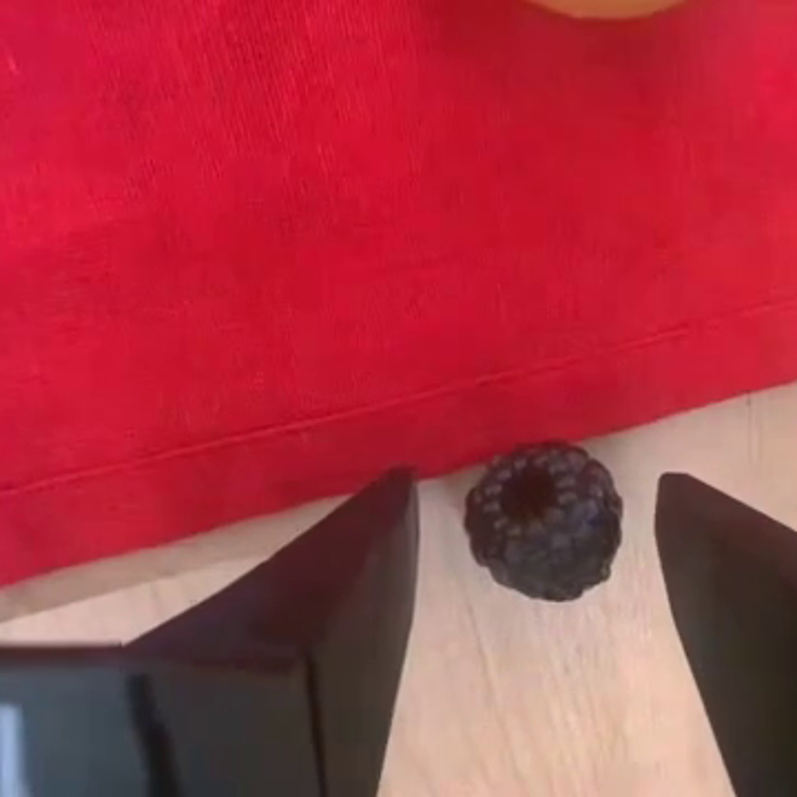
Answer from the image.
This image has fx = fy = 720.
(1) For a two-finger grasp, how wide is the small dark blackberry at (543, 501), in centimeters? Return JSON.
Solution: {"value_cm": 2.2}
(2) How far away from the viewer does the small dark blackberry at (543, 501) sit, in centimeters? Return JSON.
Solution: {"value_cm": 10.2}
